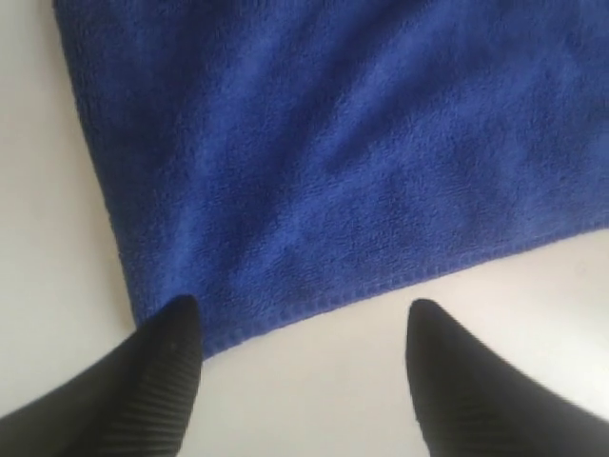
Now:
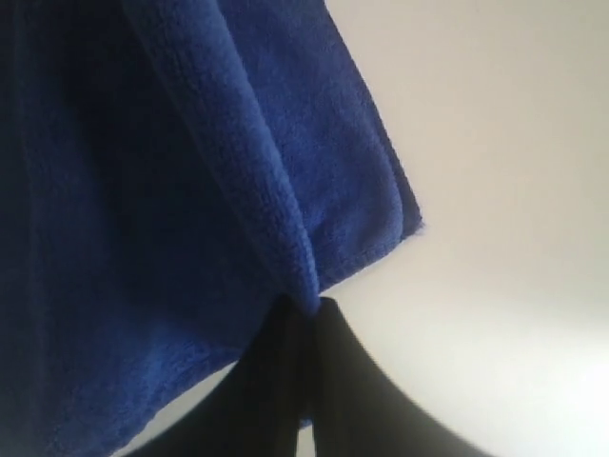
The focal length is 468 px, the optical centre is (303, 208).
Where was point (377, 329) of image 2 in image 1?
out of view
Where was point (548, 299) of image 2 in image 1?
out of view
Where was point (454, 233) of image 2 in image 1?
out of view
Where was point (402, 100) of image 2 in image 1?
out of view
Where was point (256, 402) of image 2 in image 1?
on the gripper
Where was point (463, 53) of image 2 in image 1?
out of view
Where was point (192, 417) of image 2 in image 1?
on the gripper
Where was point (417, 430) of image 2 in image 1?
on the gripper
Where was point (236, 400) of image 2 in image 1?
on the gripper
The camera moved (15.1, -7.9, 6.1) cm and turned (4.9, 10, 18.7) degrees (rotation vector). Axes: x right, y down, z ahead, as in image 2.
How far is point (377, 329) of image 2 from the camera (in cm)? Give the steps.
Same point in image 1: out of view, so can't triangulate
Depth ≈ 20.3 cm
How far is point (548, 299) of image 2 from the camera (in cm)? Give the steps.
Same point in image 1: out of view, so can't triangulate
Depth ≈ 24.1 cm
